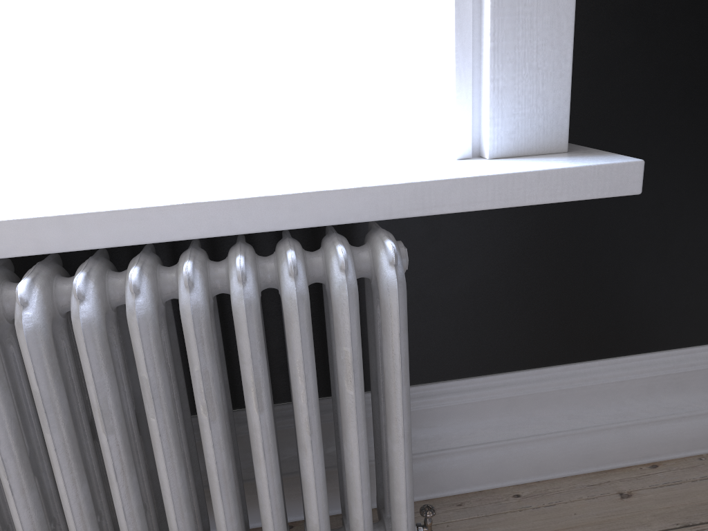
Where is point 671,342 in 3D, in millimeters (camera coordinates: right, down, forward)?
(863, 176, 1669)

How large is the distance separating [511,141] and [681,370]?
88cm

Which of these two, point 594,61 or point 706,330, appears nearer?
point 594,61

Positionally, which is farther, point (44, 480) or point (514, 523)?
point (514, 523)

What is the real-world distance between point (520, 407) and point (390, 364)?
0.66m

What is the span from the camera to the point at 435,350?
156 cm

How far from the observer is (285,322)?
1.08m

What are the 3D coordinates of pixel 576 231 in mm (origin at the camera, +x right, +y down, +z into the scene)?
(551, -115, 1516)

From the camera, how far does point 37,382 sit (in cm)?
101

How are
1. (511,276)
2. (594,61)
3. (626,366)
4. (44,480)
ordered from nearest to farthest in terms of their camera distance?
(44,480), (594,61), (511,276), (626,366)

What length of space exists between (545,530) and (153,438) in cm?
99

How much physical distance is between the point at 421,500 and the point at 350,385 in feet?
2.28

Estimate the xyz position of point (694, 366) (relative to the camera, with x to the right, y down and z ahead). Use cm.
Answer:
(93, 24, 168)

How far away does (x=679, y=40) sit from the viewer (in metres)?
1.41

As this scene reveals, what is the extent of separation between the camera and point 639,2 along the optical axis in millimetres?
1362

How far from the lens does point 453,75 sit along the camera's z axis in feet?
4.07

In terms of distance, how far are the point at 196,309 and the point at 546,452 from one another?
1102 mm

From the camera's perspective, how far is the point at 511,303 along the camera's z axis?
1550 millimetres

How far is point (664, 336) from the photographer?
5.44 feet

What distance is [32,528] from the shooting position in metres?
1.10

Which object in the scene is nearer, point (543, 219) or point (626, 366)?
point (543, 219)

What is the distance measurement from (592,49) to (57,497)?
4.85ft

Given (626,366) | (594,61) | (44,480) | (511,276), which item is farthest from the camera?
(626,366)
